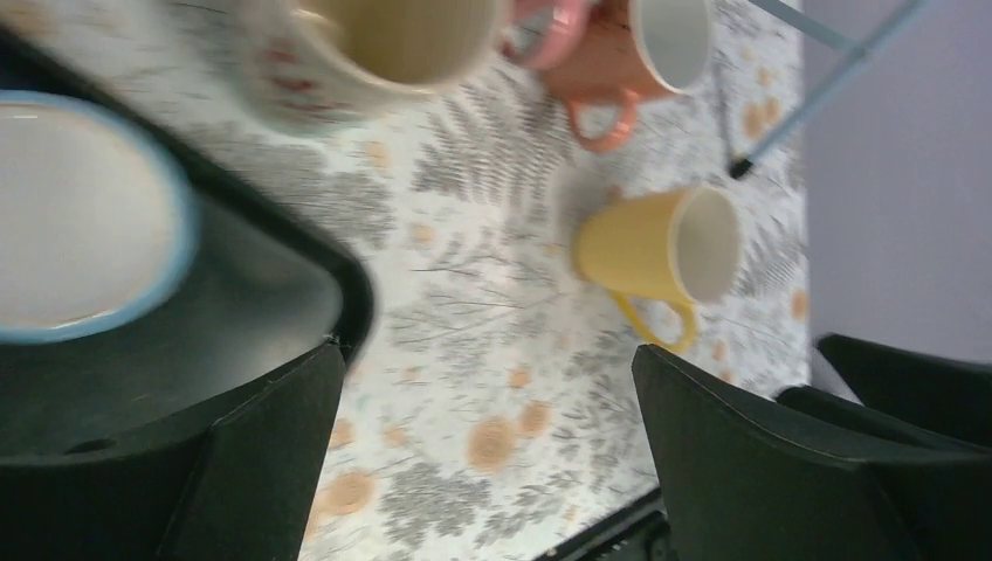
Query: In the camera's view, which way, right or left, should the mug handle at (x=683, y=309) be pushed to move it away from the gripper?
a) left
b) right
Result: b
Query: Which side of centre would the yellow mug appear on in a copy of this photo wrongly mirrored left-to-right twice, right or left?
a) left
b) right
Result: b
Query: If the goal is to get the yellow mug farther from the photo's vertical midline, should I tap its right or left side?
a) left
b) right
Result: a
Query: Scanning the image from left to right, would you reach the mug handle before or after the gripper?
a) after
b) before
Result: a
